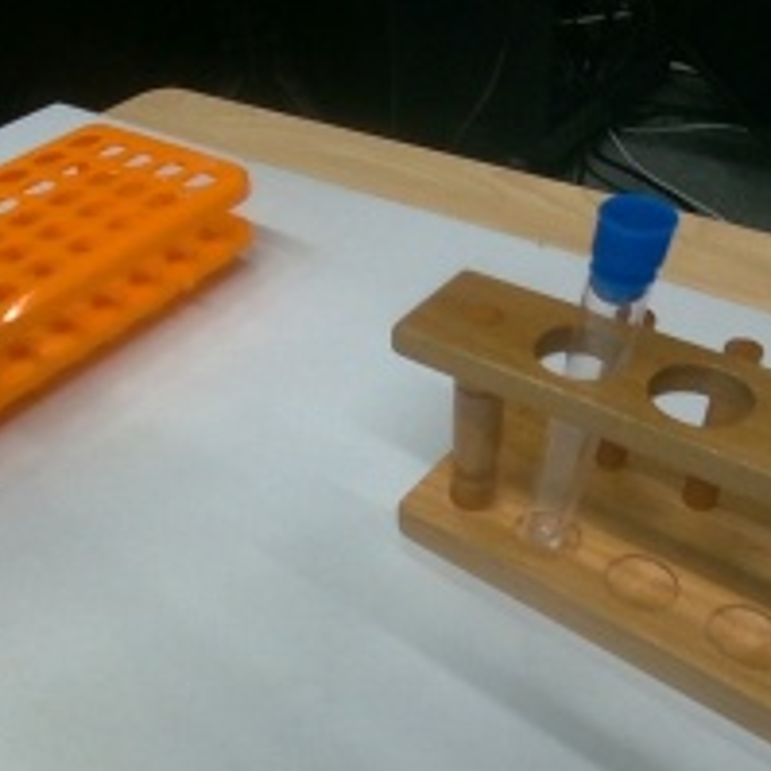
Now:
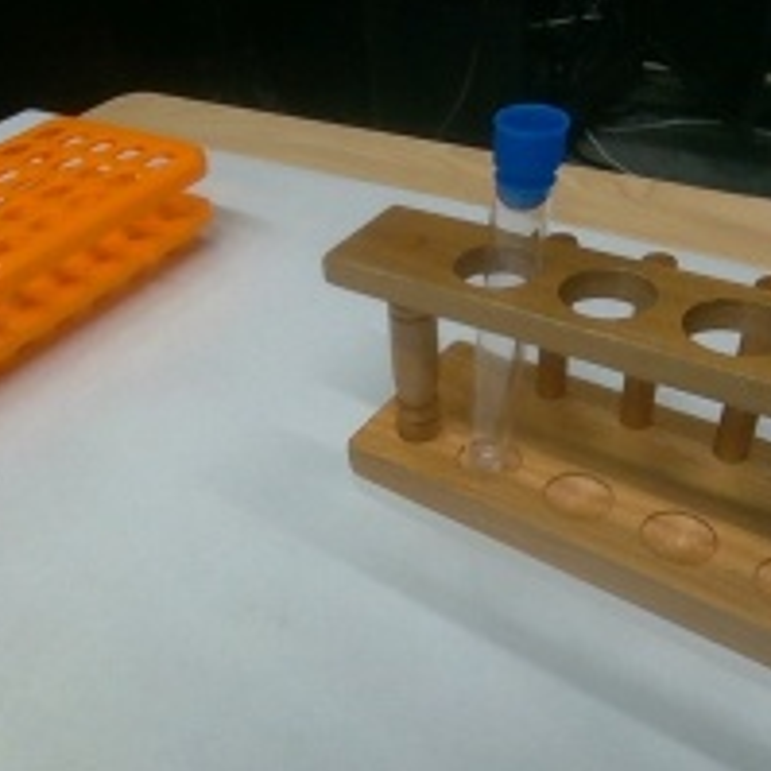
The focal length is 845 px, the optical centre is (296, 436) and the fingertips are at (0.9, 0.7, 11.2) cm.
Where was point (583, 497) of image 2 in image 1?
[645, 583]
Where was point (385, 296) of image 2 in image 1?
[455, 373]
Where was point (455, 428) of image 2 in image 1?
[512, 497]
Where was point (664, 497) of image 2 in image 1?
[732, 590]
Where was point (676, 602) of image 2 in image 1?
[747, 708]
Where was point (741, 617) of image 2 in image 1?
out of view
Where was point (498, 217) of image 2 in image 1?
[590, 305]
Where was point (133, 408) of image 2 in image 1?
[170, 446]
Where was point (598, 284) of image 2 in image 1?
[686, 379]
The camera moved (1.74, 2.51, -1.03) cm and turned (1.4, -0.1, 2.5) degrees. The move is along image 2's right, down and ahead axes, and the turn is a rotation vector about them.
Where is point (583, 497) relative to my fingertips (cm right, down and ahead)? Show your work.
Same point in image 1: (645, 583)
Lens distortion: small
With the camera's turn undone = (645, 583) rotated by (-1.4, 0.1, -2.5) degrees = (655, 589)
Parallax in y = 589 − 497 = 92 px
Pixels from centre = 589 − 436 = 153 px
Depth = (focal length × move down − pixels from centre × move ahead) / parallax = (845 × 2.51 − 153 × (-1.03)) / 92 = (2120.95 − (-157.59)) / 92 = 2278.54 / 92 = 24.8 cm
Right of the camera = (x − centre x) × depth / focal length = (583 − 296) × 24.8 / 845 = 8.4 cm
Down from the camera = (y − centre y) × depth / focal length = (497 − 436) × 24.8 / 845 = 1.8 cm
From the fingertips = (right, down, depth) − fingertips = (8.4, 1.8, 24.8) − (0.9, 0.7, 11.2) = (7.5, 1.1, 13.6) cm
Would closing now pinch that exact spot? no
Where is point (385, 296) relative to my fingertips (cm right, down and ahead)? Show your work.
Same point in image 1: (455, 373)
Lens distortion: small
With the camera's turn undone = (455, 373) rotated by (-1.4, 0.1, -2.5) degrees = (454, 387)
Parallax in y = 387 − 296 = 91 px
Pixels from centre = 387 − 436 = -49 px
Depth = (focal length × move down − pixels from centre × move ahead) / parallax = (845 × 2.51 − (-49) × (-1.03)) / 91 = (2120.95 − 50.47) / 91 = 2070.48 / 91 = 22.8 cm
Right of the camera = (x − centre x) × depth / focal length = (385 − 296) × 22.8 / 845 = 2.4 cm
Down from the camera = (y − centre y) × depth / focal length = (296 − 436) × 22.8 / 845 = -3.8 cm
From the fingertips = (right, down, depth) − fingertips = (2.4, -3.8, 22.8) − (0.9, 0.7, 11.2) = (1.5, -4.5, 11.6) cm
Would closing now pinch that exact spot? no
